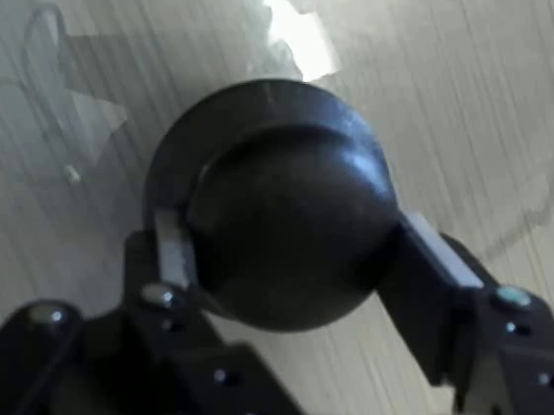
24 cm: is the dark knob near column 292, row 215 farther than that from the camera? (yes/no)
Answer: No
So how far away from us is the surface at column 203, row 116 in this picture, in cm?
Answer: 15.9 cm
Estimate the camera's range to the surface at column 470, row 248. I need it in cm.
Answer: 23.7 cm
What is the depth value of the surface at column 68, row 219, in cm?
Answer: 20.3 cm
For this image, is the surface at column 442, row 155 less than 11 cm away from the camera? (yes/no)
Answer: No
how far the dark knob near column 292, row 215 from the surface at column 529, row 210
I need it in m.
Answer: 0.116 m
